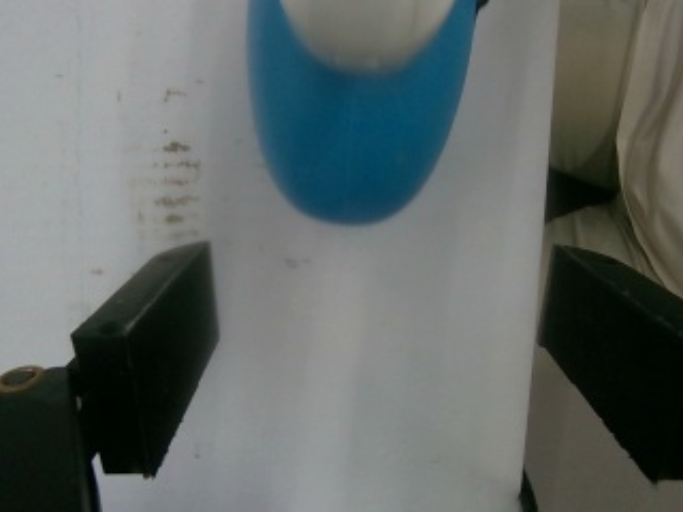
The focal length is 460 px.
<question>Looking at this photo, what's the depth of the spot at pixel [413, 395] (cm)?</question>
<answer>30.8cm</answer>
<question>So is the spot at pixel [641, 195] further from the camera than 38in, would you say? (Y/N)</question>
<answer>N</answer>
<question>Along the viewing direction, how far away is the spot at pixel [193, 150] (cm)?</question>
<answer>29.1cm</answer>
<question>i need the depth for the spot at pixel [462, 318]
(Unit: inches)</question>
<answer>12.0in</answer>
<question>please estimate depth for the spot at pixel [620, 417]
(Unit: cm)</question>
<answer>8.2cm</answer>
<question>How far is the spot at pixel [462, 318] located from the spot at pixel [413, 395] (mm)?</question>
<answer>61mm</answer>
